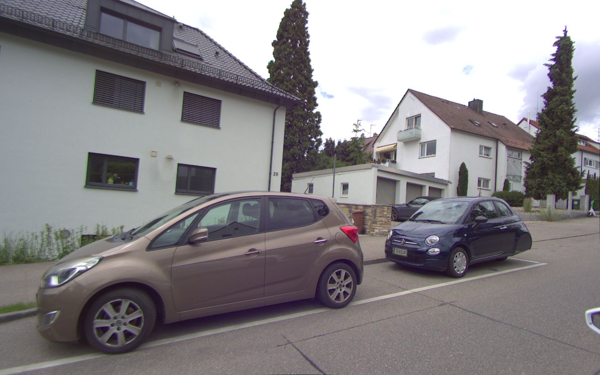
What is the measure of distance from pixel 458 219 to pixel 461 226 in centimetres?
16

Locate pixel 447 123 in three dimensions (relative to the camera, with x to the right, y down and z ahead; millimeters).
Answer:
(11989, -5246, 25437)

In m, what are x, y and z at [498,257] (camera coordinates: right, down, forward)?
(4.79, 1.57, 7.49)

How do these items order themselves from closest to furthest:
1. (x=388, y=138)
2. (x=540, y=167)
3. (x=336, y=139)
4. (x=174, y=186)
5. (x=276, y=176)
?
(x=174, y=186) < (x=276, y=176) < (x=540, y=167) < (x=388, y=138) < (x=336, y=139)

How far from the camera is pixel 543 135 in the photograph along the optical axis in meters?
22.4

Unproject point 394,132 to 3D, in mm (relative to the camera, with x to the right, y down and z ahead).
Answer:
(9586, -5714, 31885)

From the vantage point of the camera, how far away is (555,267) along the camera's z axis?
6.44 m

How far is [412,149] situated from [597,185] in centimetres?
1433

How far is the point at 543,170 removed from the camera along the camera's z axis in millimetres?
22373

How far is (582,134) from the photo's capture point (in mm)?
47995

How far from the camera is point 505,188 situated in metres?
27.2

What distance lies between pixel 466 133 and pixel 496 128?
6317 mm

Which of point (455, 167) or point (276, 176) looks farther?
point (455, 167)

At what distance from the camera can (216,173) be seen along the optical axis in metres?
12.9

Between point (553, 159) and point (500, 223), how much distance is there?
20588 millimetres

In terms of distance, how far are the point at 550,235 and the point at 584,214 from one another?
37.5 feet

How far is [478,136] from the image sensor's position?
27091 mm

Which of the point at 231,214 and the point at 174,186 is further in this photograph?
the point at 174,186

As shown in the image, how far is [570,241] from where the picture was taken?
32.6 feet

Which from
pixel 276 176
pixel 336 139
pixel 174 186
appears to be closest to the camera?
pixel 174 186

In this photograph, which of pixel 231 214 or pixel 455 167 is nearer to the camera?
pixel 231 214

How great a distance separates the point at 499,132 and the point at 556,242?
23.0m

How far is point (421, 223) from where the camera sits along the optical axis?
20.6ft
